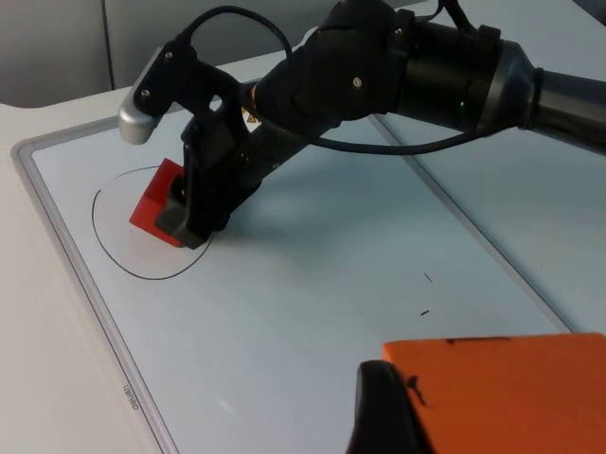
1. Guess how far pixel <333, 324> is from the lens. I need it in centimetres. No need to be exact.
53 centimetres
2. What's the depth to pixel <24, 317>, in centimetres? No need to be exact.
49 centimetres
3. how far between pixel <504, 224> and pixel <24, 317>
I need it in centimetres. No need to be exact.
48 centimetres
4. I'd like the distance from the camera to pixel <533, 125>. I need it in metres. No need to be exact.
0.36 metres
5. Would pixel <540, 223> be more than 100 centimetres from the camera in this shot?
No
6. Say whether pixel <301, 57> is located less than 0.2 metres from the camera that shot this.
No
